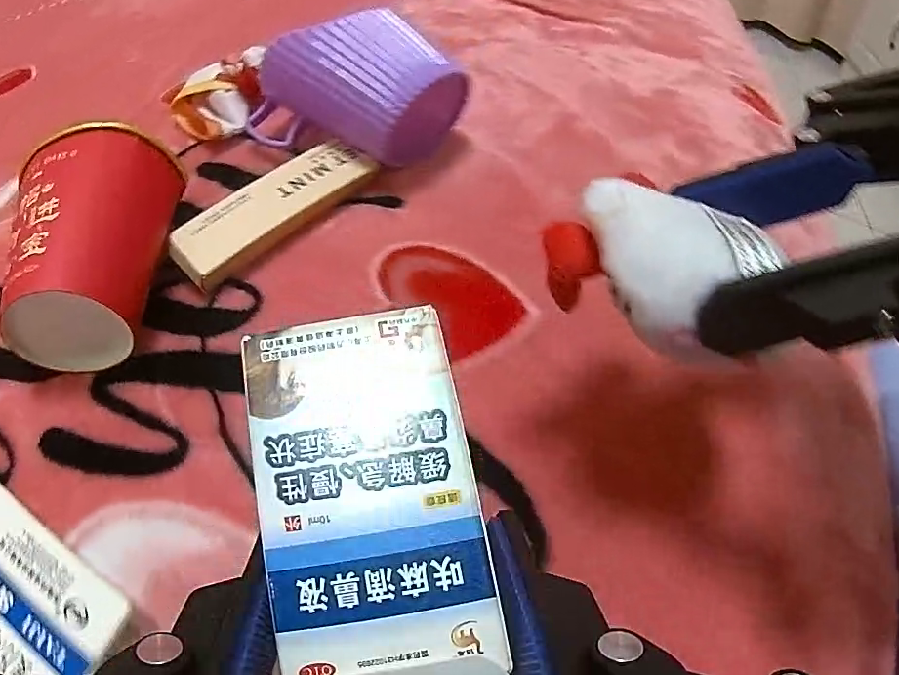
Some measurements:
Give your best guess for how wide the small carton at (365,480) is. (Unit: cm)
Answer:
~3.6 centimetres
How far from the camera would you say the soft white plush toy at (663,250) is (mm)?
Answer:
~112 millimetres
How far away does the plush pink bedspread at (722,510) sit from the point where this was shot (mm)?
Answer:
~165 millimetres
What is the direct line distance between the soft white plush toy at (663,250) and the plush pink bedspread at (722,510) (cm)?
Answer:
~9.8 centimetres
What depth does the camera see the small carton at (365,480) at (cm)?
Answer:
~9.9 centimetres
